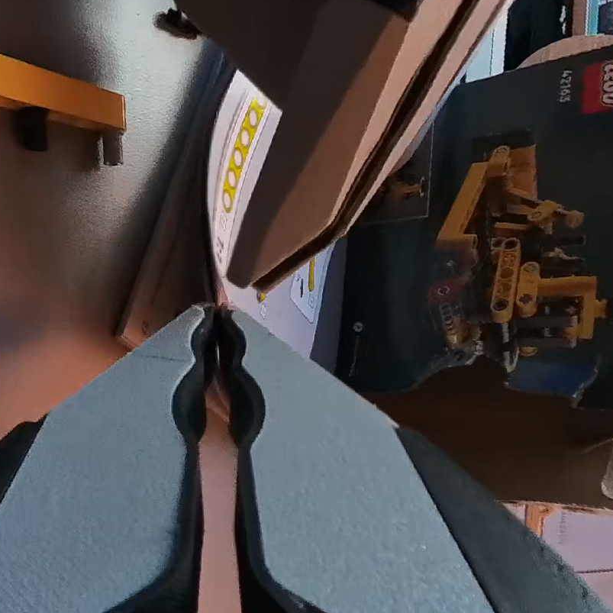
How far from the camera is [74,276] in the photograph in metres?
0.143

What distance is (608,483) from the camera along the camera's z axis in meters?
0.247

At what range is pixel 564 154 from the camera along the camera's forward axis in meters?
0.264

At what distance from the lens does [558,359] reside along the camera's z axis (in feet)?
0.804

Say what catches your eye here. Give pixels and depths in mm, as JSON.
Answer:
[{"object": "yellow beam", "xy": [11, 96], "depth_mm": 120}]

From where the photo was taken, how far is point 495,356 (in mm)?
255

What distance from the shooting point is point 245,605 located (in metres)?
0.075

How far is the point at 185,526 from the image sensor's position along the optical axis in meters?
0.074

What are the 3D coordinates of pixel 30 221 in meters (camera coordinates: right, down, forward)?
(-0.062, -0.018, 0.131)

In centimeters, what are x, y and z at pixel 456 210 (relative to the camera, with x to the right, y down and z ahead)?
(6.1, -3.9, 28.0)

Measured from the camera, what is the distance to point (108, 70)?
155 millimetres
